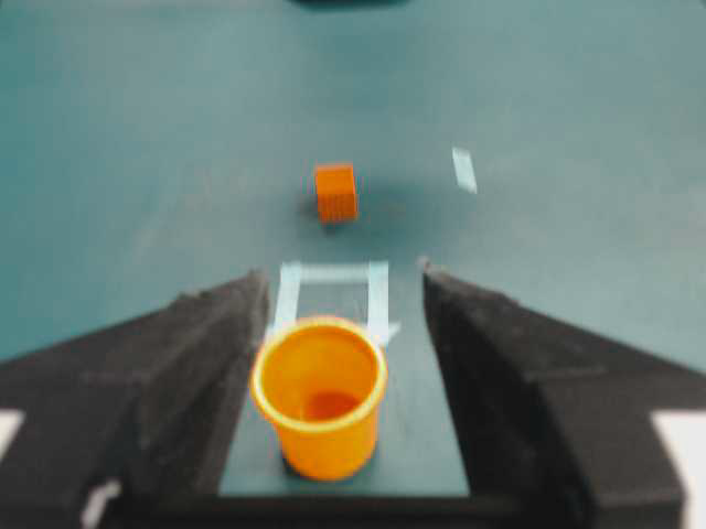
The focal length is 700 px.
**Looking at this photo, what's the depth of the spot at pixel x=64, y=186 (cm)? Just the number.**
49.6

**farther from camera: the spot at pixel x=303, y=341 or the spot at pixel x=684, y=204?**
spot at pixel x=684, y=204

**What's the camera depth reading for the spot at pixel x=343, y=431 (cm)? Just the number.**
28.9

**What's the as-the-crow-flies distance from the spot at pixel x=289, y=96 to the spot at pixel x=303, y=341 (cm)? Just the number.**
28.9

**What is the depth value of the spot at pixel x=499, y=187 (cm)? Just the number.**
46.4

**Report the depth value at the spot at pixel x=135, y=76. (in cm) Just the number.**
60.2

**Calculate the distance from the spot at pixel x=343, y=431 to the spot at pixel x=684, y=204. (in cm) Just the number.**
28.4

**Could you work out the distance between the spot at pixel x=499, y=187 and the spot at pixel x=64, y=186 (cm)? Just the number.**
30.2

